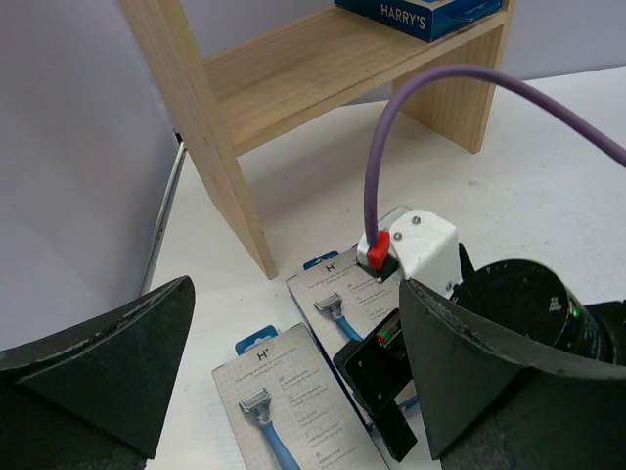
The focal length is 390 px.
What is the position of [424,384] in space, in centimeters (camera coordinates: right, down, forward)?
(3.5, 4.4, 11.6)

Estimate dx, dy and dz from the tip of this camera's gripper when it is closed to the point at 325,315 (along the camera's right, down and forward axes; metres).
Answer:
(0.021, 0.068, 0.281)

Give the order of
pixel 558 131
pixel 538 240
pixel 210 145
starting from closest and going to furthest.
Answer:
pixel 210 145, pixel 538 240, pixel 558 131

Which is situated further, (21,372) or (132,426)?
(132,426)

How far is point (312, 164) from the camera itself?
0.652 metres

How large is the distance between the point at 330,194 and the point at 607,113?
1.584 feet

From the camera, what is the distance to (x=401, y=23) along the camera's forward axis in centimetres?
44.5

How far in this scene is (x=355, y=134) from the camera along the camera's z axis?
0.689 meters

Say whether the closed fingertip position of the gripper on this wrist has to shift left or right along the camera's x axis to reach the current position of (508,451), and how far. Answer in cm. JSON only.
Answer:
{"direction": "right", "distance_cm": 4.1}

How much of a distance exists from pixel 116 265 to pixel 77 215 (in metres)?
0.096

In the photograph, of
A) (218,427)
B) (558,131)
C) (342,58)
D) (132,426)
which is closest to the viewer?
(132,426)

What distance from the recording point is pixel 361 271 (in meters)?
0.461

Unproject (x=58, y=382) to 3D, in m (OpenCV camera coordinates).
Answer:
(-0.046, 0.026, 0.069)

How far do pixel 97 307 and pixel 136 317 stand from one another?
17.35 inches

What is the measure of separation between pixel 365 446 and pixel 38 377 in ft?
1.094

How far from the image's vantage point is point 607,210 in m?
0.507

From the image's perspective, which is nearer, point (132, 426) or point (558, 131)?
point (132, 426)

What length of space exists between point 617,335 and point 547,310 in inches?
1.54

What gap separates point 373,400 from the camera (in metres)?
0.254

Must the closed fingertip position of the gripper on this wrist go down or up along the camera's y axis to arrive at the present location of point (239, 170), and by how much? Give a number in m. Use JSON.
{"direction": "up", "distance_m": 0.084}

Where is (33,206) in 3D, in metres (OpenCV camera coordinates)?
(-0.286, -0.034, 0.392)

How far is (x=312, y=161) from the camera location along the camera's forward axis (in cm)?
65.8

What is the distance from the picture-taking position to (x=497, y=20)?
44.8 cm

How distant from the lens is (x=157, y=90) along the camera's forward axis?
72.6 cm

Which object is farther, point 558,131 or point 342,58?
point 558,131

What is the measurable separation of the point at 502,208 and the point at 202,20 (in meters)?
0.556

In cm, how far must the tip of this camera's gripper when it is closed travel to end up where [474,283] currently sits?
8.9
